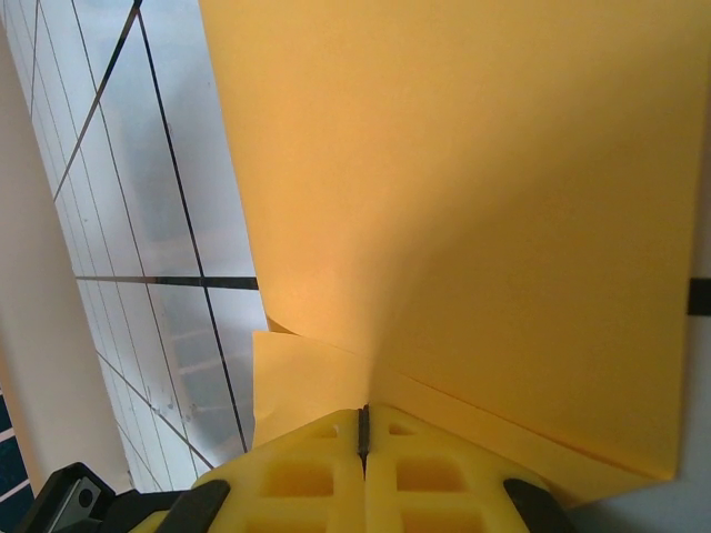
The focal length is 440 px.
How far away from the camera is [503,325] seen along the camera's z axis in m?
0.064

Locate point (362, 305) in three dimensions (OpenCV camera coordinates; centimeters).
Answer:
(0.2, 0.7, 8.9)

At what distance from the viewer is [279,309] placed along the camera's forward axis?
0.117 meters

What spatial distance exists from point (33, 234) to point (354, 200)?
64.8 cm

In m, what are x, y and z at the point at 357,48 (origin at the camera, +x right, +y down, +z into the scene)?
(0.000, -0.037, 0.073)

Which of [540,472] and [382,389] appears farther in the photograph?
[382,389]

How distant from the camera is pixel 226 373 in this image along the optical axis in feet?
0.560

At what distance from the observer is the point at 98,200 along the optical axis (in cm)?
30.2

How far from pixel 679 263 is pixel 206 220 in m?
0.134

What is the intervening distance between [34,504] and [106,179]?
0.184 metres

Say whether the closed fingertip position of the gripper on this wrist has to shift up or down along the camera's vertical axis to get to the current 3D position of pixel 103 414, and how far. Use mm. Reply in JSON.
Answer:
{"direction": "down", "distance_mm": 170}

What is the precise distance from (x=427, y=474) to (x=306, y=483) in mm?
20

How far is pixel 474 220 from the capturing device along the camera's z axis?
2.50 inches

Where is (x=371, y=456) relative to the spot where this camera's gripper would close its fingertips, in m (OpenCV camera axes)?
(0.001, -0.005, -0.024)

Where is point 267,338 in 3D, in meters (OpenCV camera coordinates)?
(-0.025, 0.019, 0.127)

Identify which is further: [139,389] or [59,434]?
[59,434]

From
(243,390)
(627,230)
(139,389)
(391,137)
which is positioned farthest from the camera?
(139,389)

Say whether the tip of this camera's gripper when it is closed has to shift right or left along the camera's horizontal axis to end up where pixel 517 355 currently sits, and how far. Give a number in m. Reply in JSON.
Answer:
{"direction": "right", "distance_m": 0.021}

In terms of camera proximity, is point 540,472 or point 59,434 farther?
point 59,434

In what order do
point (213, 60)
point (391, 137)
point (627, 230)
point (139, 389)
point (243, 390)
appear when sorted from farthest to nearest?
point (139, 389)
point (243, 390)
point (213, 60)
point (391, 137)
point (627, 230)

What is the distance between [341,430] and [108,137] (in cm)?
22.7

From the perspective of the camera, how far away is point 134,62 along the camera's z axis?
169mm

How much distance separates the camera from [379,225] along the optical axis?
79 millimetres

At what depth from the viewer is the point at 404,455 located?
70 millimetres

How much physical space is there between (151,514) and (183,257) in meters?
0.092

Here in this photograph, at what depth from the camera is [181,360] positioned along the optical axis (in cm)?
22.1

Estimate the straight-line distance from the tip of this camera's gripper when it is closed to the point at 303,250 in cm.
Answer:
4.2
